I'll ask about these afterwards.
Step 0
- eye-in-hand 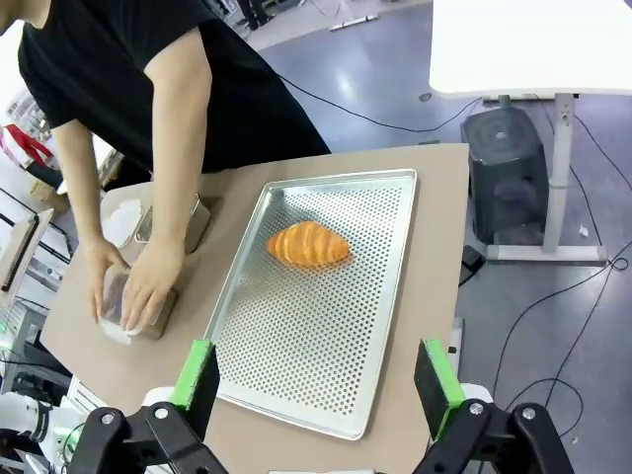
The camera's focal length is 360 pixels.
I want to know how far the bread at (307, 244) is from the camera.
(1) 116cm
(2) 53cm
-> 2
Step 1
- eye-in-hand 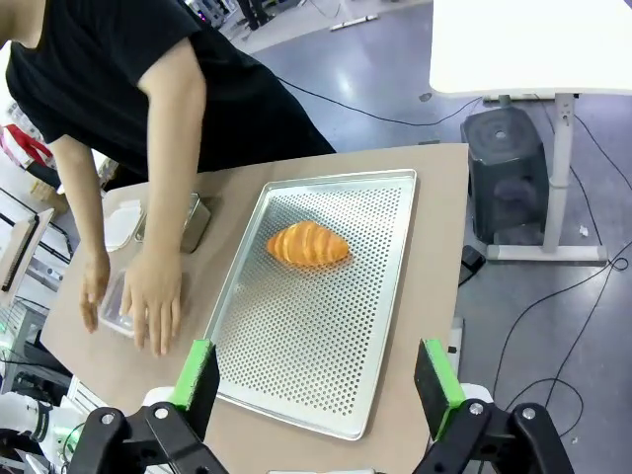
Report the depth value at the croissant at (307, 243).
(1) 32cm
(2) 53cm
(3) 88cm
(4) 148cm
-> 2
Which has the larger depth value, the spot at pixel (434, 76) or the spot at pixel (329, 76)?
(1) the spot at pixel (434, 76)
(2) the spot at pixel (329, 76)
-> 2
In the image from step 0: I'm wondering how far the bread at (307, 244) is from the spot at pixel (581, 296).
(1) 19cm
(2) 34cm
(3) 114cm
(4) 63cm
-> 3
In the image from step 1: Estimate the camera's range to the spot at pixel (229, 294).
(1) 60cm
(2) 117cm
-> 1
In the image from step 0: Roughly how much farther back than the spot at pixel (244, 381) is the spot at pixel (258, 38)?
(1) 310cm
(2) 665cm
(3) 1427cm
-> 1
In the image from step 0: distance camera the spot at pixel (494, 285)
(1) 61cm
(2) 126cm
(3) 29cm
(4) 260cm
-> 2
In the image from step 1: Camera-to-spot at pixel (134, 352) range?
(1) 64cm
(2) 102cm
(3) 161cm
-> 1
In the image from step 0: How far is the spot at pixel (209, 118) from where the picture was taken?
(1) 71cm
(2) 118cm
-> 1
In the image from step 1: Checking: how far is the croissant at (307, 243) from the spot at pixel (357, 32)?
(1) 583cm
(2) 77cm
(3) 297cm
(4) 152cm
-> 3
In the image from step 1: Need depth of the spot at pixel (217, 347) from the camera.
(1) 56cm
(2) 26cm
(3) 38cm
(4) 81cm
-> 1
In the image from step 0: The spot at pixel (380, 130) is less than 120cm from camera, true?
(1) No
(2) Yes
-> 1
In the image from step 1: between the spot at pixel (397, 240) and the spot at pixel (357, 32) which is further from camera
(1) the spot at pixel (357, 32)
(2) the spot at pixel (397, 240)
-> 1
